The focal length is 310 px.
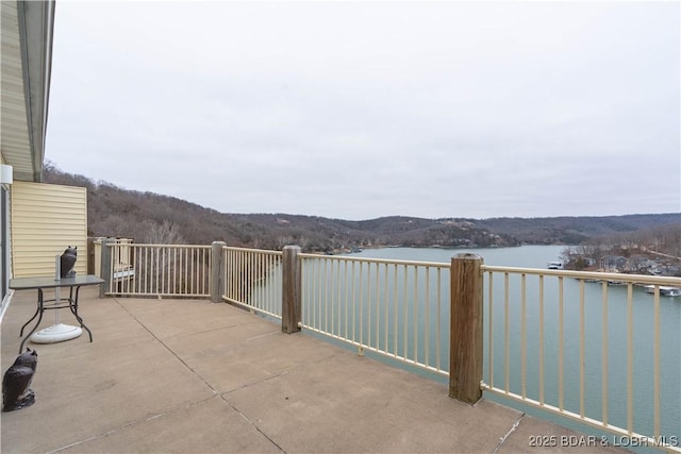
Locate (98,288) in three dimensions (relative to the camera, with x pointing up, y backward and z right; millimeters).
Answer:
(-1261, -6324, -4948)

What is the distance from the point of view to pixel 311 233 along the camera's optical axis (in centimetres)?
2058

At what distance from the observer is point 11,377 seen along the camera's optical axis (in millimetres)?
2008

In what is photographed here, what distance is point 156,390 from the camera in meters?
2.33

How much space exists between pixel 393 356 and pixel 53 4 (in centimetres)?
354

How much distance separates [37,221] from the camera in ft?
22.5

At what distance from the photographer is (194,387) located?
2.39 metres

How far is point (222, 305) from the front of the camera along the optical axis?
16.8ft

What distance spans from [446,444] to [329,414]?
0.74 m

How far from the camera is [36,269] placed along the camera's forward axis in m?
6.86

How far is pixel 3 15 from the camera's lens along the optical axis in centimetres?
193

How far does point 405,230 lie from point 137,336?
1789 cm

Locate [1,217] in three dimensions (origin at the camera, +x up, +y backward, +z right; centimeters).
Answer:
(15, -480, -526)

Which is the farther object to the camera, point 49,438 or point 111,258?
point 111,258

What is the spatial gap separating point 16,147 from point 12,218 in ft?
9.02

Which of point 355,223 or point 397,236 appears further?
point 355,223

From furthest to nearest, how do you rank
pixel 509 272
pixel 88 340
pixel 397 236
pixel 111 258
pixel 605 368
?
1. pixel 397 236
2. pixel 111 258
3. pixel 88 340
4. pixel 509 272
5. pixel 605 368

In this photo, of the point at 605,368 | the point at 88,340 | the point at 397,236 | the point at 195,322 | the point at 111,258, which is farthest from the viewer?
the point at 397,236

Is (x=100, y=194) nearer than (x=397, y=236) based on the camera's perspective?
No

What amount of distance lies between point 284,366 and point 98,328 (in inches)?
109

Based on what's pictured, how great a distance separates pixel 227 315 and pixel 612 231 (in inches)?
585

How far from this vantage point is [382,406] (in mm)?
2137

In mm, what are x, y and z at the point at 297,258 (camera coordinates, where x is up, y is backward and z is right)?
(-384, -3721, -518)
